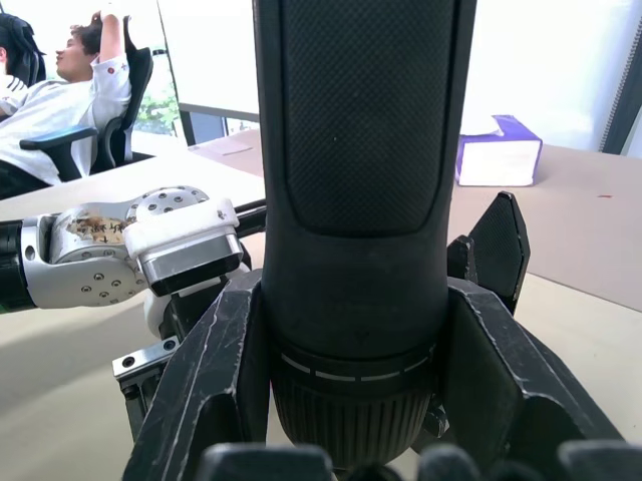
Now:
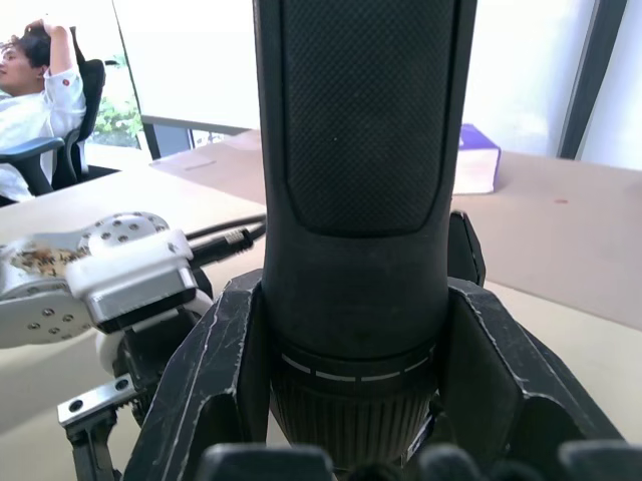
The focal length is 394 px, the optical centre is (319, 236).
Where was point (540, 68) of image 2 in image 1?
[587, 60]
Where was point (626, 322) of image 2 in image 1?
out of view
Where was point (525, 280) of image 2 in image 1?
[564, 271]
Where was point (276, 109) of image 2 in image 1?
on the gripper
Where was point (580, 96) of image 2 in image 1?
[629, 90]
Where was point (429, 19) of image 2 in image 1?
on the gripper
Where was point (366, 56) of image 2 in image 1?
on the gripper
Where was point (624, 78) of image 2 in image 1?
out of view
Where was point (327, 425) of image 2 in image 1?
on the gripper
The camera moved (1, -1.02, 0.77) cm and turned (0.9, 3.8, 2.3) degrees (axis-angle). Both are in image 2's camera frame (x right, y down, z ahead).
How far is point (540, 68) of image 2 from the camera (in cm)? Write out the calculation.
Same point in image 1: (587, 60)
Lens distortion: small
Corrected for the turn = (587, 60) rotated by (-0.9, -3.8, -2.3) degrees = (542, 65)
Shift in y = 65 - 68 = -3 px, too small to triangulate
Depth by eye ≈ 75.1 cm
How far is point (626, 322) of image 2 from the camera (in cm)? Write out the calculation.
Same point in image 1: out of view, so can't triangulate
Depth by eye ≈ 28.1 cm
